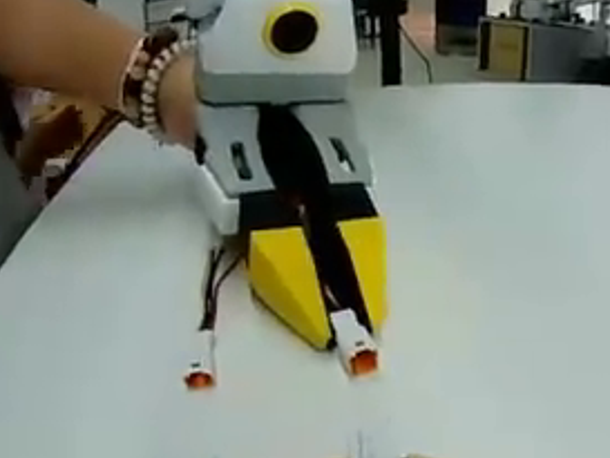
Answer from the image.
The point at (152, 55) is 10.1 cm above the tabletop.
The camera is 11.9 cm above the tabletop.
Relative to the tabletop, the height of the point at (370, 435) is 0.0 cm.
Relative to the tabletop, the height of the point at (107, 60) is 10.2 cm.
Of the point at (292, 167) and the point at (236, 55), the point at (236, 55) is higher.
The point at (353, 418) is 0.0 cm above the tabletop.
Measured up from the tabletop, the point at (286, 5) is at 12.1 cm.
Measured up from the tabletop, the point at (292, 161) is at 4.1 cm.
